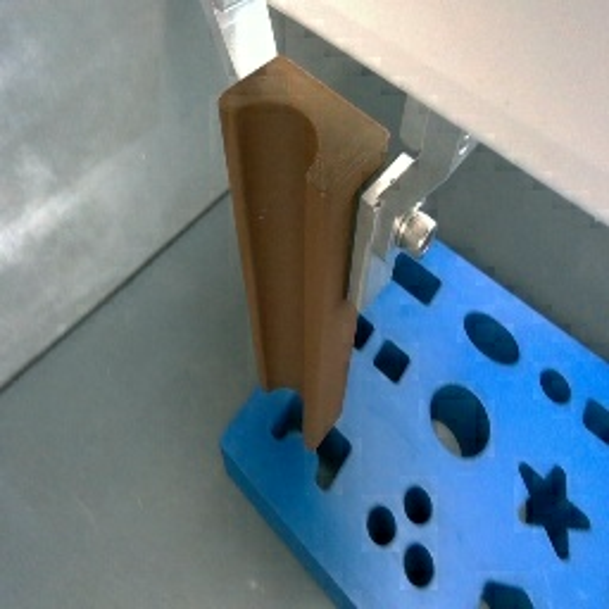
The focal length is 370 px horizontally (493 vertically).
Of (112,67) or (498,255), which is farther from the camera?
(112,67)

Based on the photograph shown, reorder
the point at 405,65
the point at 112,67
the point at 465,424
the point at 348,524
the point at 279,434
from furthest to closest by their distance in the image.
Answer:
1. the point at 112,67
2. the point at 465,424
3. the point at 279,434
4. the point at 348,524
5. the point at 405,65

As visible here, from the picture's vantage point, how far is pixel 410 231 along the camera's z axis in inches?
4.17

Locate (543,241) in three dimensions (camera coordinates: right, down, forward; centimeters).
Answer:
(20.4, -3.9, 30.5)

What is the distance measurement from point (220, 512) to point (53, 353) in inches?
7.41

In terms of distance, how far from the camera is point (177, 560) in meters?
0.259

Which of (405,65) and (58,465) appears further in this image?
(58,465)

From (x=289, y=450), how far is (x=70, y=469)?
0.574ft

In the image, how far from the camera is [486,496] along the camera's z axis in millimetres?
240

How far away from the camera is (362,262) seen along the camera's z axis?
117 millimetres

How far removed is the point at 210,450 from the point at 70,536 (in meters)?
0.106

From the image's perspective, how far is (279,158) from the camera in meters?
0.123

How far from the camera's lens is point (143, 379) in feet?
1.054

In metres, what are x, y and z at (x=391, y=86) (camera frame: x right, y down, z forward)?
(0.086, -0.149, 0.337)

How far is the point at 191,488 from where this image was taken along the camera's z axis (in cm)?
28.2

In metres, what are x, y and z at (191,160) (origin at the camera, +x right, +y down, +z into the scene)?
(-0.115, -0.118, 0.404)

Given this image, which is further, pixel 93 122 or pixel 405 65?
pixel 93 122

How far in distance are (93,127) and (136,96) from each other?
50 millimetres

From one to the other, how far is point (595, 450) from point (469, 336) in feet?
0.341

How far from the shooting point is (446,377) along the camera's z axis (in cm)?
27.8

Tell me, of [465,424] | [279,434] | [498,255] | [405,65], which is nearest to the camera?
[405,65]

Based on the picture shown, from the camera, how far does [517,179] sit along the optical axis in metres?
0.302

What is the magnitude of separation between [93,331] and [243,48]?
0.291 metres
